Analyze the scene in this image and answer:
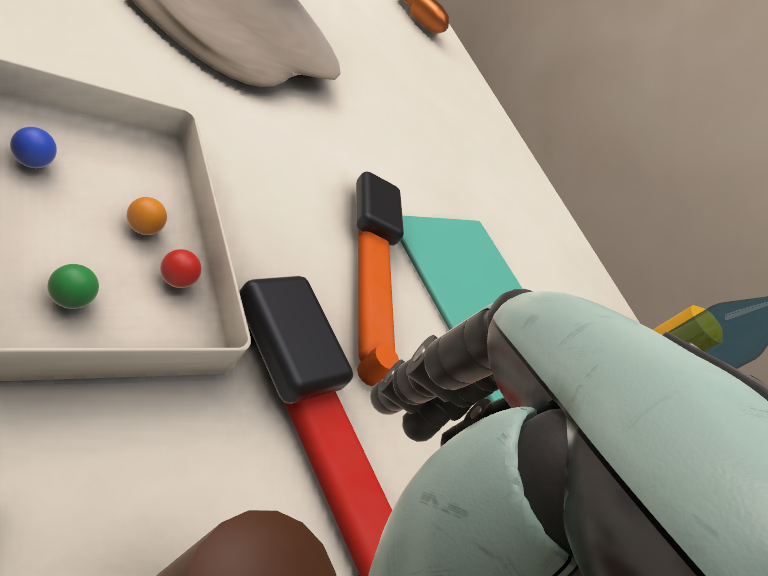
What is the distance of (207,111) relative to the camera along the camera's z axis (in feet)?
1.69

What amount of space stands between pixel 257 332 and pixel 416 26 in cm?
83.6

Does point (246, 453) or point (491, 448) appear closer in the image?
point (491, 448)

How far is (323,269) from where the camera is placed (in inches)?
18.85

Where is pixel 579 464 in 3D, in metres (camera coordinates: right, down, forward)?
(0.027, 0.024, 0.076)

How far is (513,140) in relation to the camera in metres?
0.96

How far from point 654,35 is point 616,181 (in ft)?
1.11

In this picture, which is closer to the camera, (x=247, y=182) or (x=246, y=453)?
(x=246, y=453)

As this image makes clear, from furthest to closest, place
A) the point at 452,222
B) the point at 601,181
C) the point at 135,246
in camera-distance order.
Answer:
the point at 601,181, the point at 452,222, the point at 135,246

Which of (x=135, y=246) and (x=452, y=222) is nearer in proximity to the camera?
(x=135, y=246)

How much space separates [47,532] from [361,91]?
61.0cm

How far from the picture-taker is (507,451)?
86mm

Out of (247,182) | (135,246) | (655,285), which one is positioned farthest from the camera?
(655,285)

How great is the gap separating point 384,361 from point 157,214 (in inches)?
7.45

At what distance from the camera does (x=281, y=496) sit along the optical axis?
1.103 ft

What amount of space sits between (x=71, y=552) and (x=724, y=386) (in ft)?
0.94

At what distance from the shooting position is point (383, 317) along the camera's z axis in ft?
1.50

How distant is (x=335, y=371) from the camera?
0.37m

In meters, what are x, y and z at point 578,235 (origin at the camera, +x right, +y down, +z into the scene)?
(0.306, -0.082, 0.876)

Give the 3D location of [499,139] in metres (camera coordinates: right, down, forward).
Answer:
(0.191, -0.246, 0.924)

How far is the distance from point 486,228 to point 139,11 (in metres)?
0.45

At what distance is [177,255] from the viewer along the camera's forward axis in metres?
0.36

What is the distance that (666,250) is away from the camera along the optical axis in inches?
48.69
